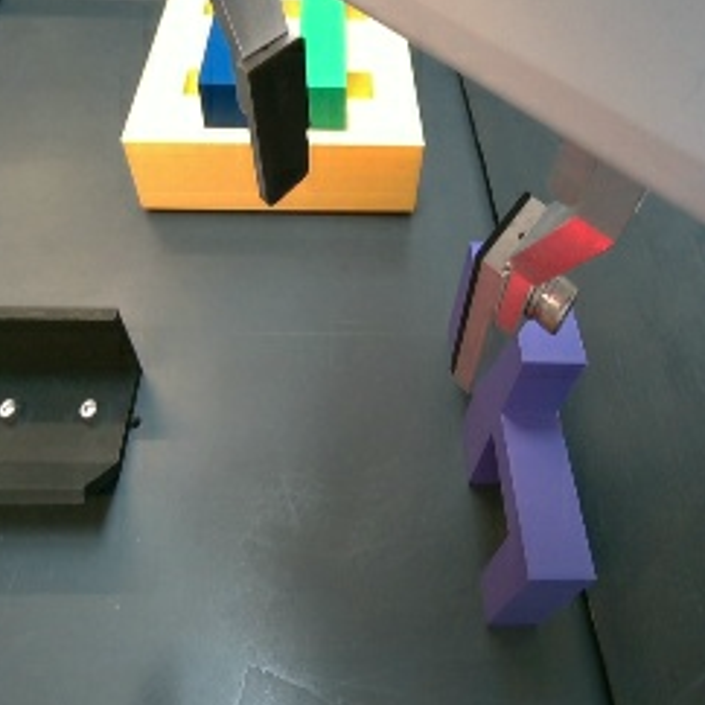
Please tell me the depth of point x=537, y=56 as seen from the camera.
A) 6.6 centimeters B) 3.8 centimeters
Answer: A
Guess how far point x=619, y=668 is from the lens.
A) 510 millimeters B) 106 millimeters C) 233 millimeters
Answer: C
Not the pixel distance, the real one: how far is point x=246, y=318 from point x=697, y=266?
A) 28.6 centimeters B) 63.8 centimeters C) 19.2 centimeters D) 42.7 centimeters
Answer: A
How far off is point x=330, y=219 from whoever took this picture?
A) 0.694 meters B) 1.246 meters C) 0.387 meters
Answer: C
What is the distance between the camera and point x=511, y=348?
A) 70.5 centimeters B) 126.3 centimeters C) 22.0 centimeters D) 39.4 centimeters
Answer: C
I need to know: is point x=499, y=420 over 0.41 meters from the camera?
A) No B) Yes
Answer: A
